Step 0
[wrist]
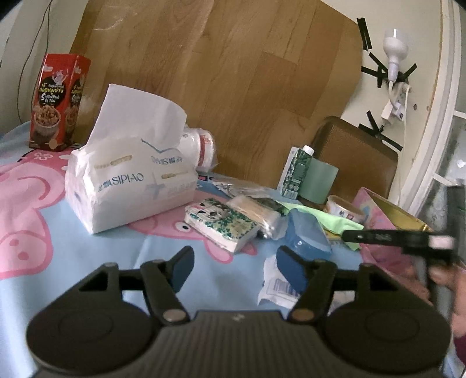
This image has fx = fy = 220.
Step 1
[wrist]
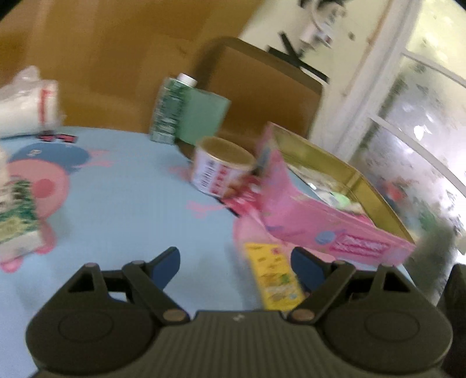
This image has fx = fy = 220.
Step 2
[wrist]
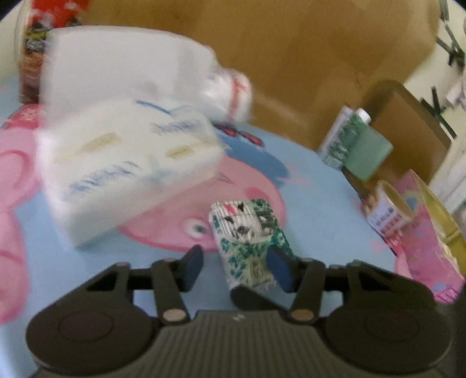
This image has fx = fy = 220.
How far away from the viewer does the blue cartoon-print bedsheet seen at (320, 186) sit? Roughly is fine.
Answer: Approx. 12 inches
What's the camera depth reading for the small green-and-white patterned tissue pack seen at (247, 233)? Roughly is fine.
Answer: Approx. 6 inches
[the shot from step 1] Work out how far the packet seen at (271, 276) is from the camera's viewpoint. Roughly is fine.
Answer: Approx. 7 inches
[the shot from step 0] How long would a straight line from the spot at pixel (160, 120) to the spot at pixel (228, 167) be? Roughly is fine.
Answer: Approx. 12 inches
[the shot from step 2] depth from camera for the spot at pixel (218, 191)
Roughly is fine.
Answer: Approx. 9 inches
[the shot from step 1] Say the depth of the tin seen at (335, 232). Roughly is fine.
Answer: Approx. 10 inches
